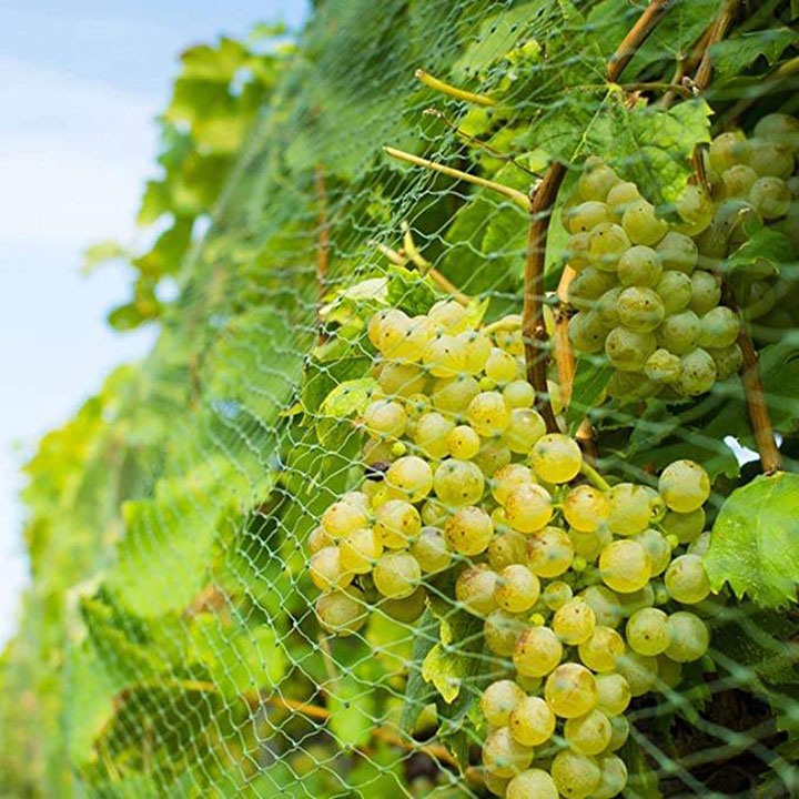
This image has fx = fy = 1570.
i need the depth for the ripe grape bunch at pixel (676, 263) 44.3 cm.
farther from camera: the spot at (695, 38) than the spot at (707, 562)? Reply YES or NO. YES.
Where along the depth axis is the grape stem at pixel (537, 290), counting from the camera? 47.4 cm.
